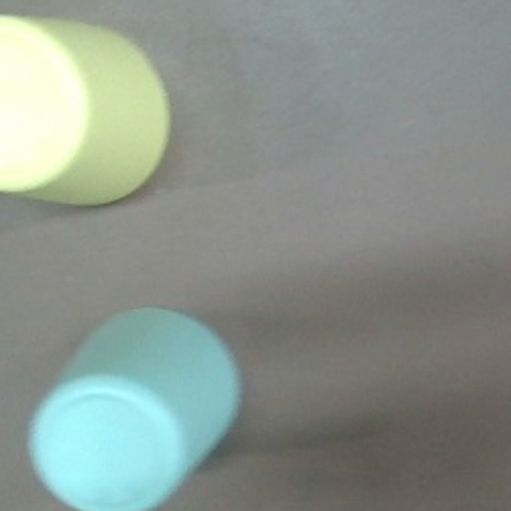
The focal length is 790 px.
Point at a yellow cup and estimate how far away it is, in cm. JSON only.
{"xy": [43, 108], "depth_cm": 25.8}
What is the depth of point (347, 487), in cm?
38.1
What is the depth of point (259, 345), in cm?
36.4
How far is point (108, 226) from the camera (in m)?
0.351
